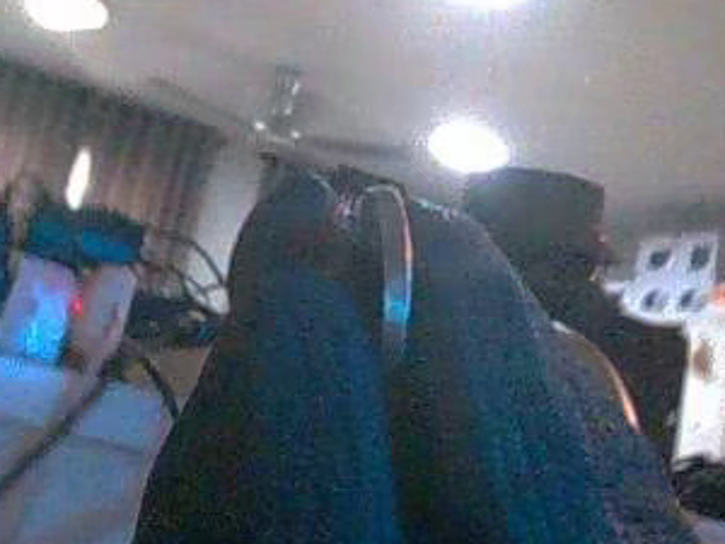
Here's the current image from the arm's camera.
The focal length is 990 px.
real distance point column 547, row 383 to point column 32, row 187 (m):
0.61
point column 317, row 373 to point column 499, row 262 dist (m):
0.02
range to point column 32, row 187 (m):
0.63
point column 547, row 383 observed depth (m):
0.07
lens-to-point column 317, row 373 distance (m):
0.07
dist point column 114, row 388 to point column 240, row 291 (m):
0.52
